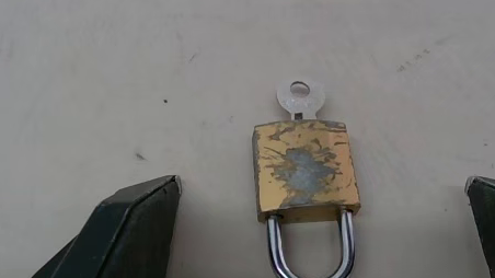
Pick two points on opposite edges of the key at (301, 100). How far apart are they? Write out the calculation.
True size ≈ 1.2 cm
Edges: (278, 100), (324, 100)
Apparent size = 324 - 278 = 46 px
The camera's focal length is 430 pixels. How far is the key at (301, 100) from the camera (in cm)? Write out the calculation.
Distance = focal length × true size / apparent size = 430 × 1.2 / 46 = 11.2 cm
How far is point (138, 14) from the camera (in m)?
0.125
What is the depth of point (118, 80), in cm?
11.4
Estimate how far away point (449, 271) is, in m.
0.097
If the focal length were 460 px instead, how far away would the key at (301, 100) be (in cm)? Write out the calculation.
Distance = focal length × true size / apparent size = 460 × 1.2 / 46 = 12.0 cm
